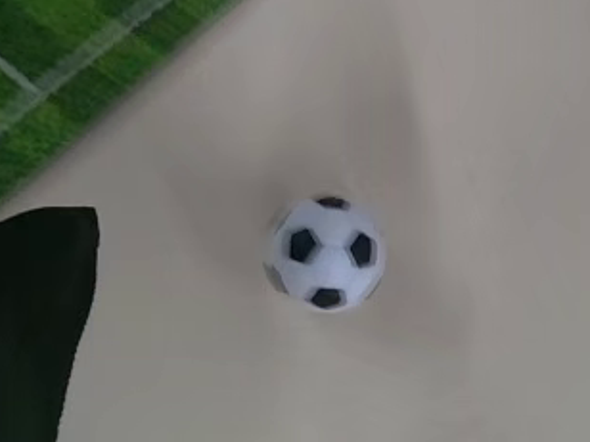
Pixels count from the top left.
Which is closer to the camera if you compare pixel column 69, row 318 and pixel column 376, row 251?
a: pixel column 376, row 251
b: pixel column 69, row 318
b
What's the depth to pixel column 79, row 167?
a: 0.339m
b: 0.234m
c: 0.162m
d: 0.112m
c
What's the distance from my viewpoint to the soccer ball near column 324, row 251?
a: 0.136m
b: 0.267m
a
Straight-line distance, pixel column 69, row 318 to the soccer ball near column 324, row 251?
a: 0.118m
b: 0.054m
b
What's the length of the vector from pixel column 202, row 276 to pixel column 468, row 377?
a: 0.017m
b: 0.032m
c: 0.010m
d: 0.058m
d
